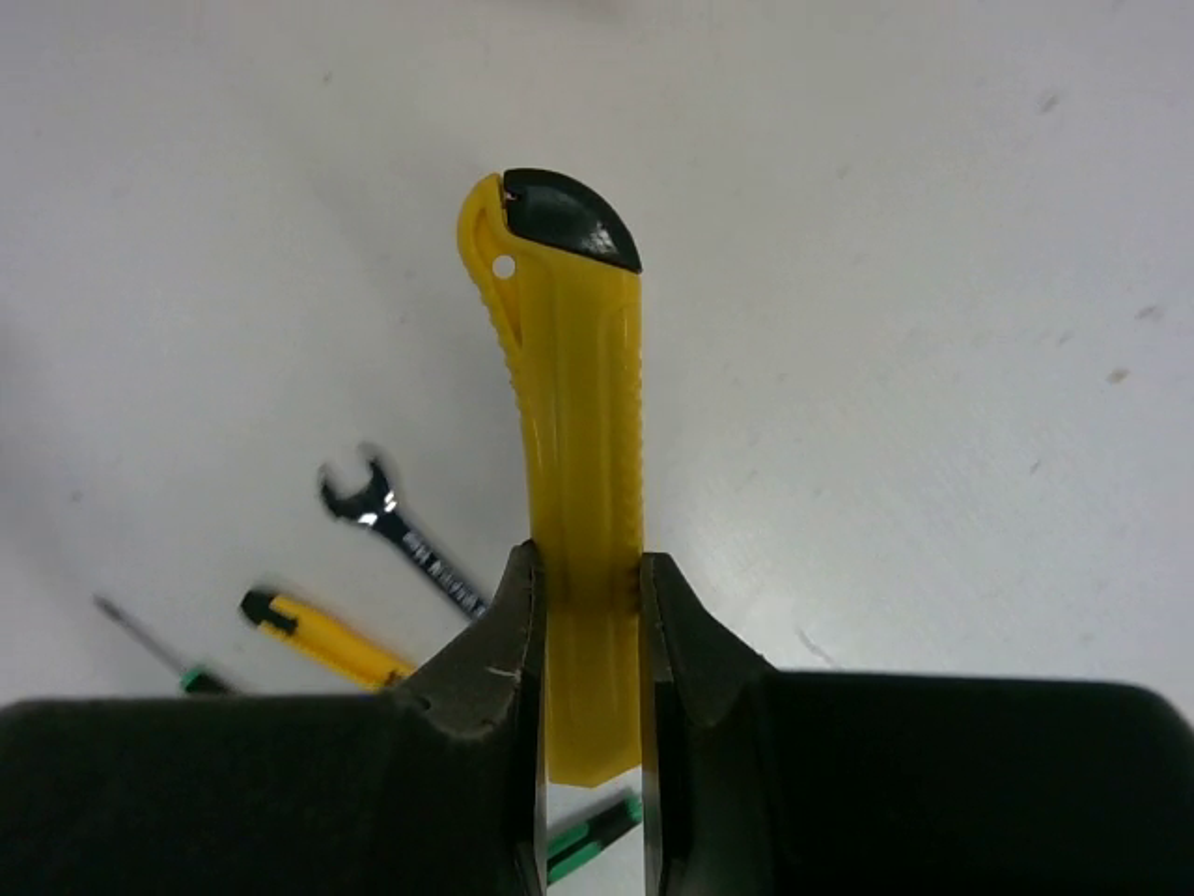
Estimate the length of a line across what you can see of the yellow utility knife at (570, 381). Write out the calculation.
Actual size ≈ 12.4 cm
Edge pixels: (534, 170), (637, 764)
Size in the image = sqrt((637 - 534)^2 + (764 - 170)^2) = 603 px
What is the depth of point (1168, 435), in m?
0.274
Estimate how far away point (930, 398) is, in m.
0.276
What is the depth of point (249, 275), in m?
0.282
